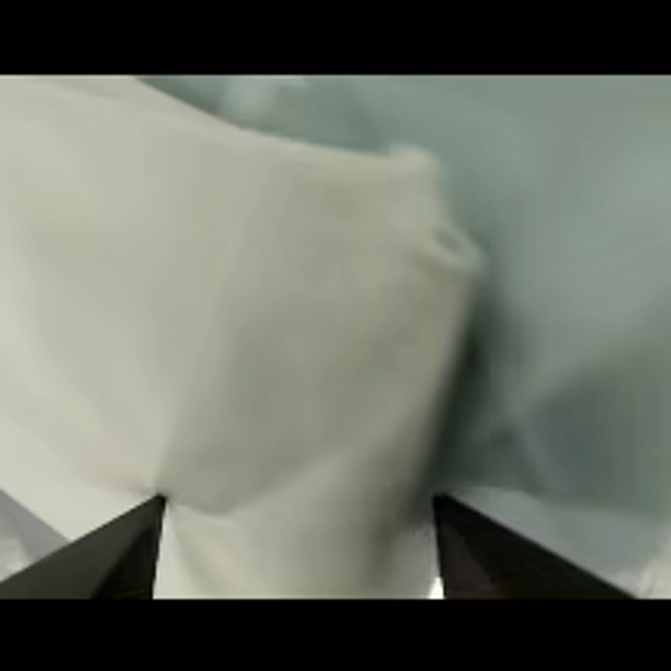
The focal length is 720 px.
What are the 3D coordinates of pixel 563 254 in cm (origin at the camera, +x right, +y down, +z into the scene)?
(4.2, -1.5, 13.7)

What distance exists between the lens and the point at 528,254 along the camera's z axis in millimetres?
142

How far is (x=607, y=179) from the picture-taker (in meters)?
0.127

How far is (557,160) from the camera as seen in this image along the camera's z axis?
0.429 ft

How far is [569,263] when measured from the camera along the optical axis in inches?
5.39

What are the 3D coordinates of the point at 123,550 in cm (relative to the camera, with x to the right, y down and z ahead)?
(-4.6, 4.7, 15.2)

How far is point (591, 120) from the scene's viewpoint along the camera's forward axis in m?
0.124

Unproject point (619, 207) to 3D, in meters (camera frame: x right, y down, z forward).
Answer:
(0.048, -0.022, 0.127)

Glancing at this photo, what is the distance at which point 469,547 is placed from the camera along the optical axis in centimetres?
16.4

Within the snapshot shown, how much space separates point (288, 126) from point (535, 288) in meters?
0.065

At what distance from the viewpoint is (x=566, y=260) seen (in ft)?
0.450

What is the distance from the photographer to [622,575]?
155 millimetres

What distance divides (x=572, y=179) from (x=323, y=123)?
5.6cm

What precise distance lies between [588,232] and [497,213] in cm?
1.8

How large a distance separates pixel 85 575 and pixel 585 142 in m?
0.122

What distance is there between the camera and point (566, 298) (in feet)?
0.458

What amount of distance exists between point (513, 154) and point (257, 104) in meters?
0.061
